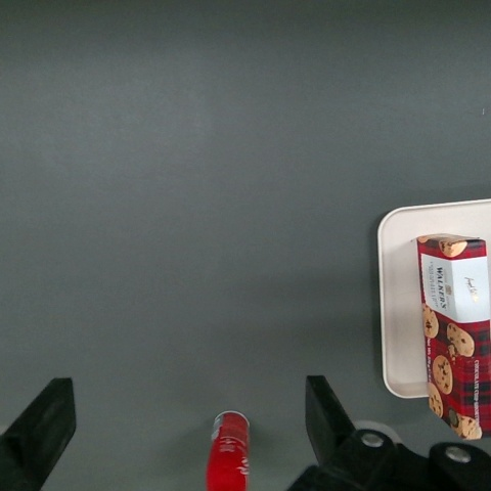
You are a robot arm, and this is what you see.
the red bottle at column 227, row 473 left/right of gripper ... right
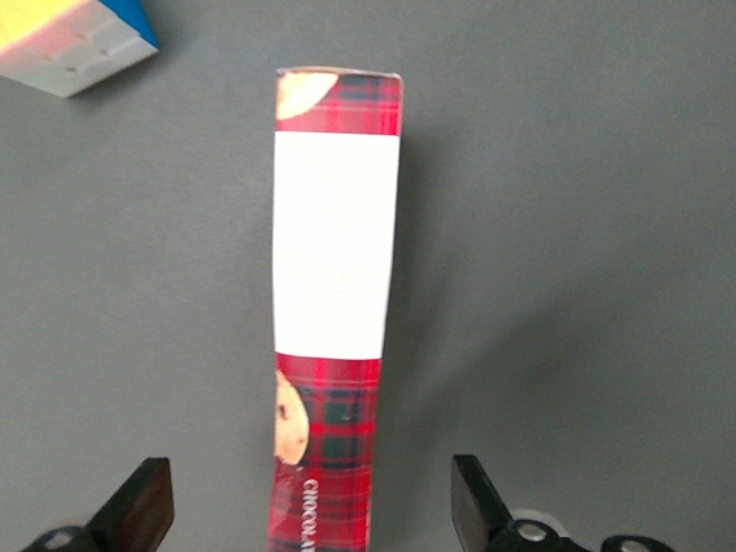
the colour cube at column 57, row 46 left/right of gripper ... left
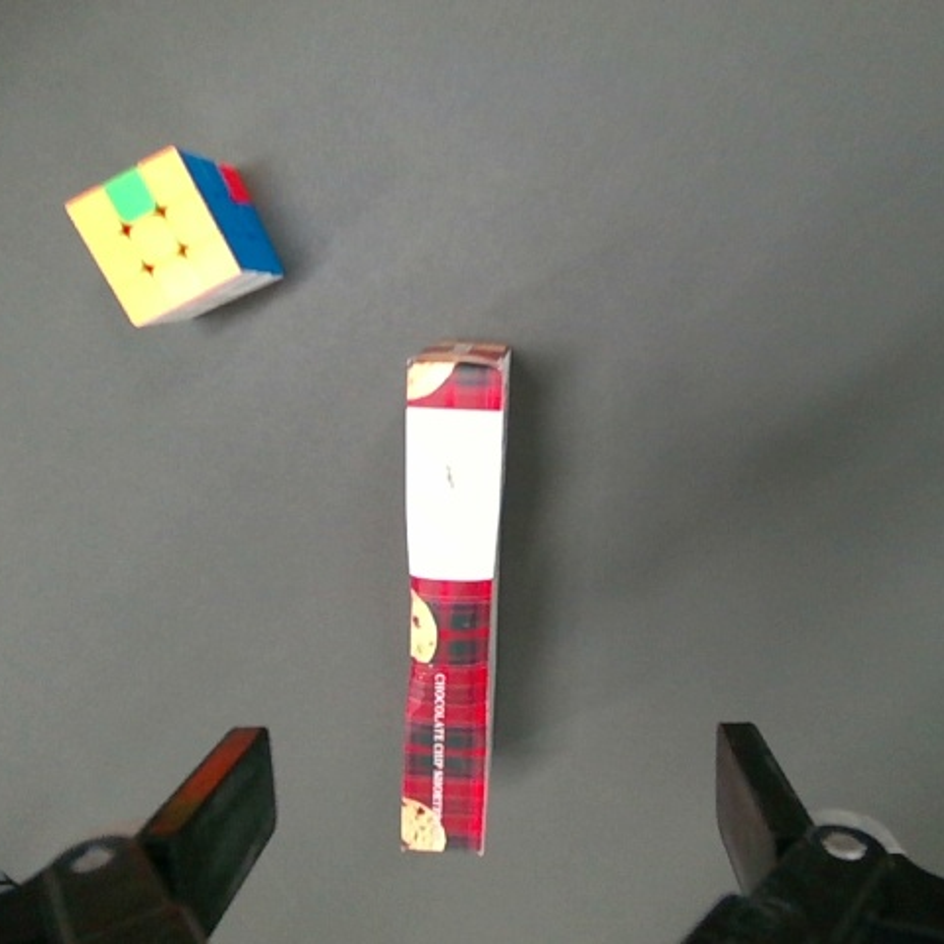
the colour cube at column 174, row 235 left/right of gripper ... left
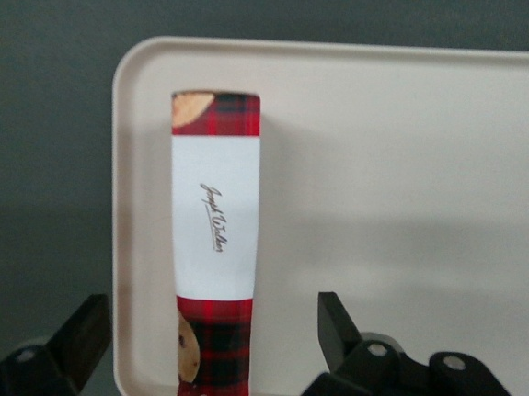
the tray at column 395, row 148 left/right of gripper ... right
